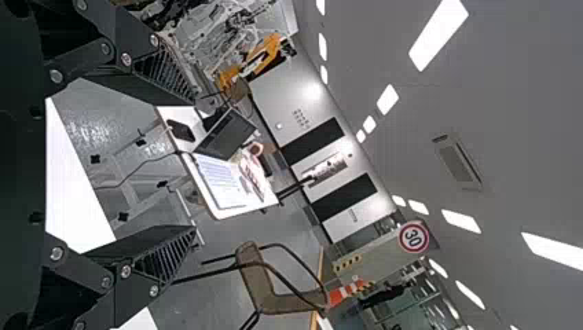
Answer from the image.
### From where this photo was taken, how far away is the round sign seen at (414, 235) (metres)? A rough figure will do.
about 4.52 m

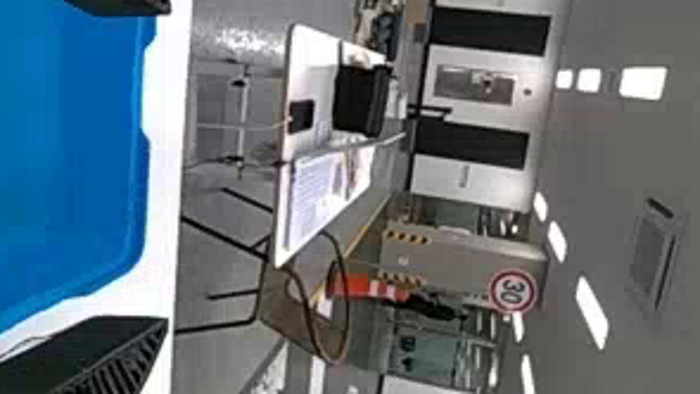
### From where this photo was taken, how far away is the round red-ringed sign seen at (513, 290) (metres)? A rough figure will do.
about 4.92 m

